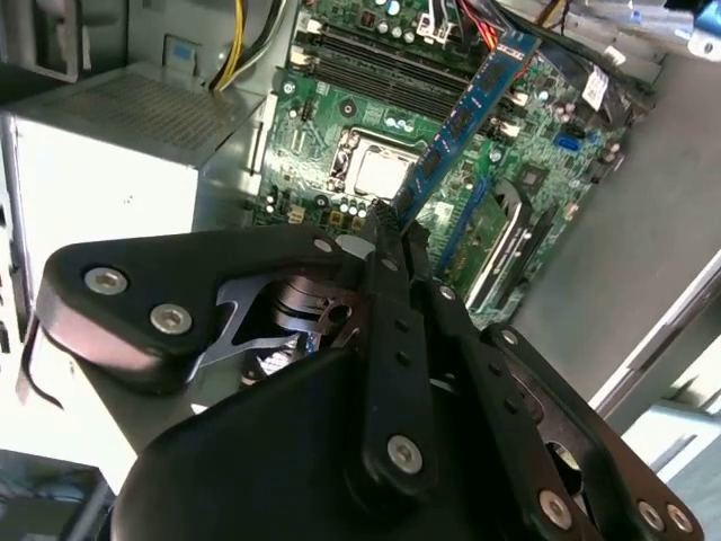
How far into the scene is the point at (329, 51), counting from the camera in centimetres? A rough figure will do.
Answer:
approximately 29 cm
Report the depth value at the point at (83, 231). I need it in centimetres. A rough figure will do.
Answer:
approximately 21 cm
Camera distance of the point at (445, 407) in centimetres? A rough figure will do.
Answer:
approximately 9 cm
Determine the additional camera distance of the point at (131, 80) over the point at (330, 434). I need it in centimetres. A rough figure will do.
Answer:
approximately 20 cm
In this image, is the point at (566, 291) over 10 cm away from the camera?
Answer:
yes
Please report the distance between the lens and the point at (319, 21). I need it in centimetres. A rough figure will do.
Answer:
approximately 27 cm
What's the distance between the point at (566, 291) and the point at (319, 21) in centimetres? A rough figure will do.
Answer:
approximately 26 cm
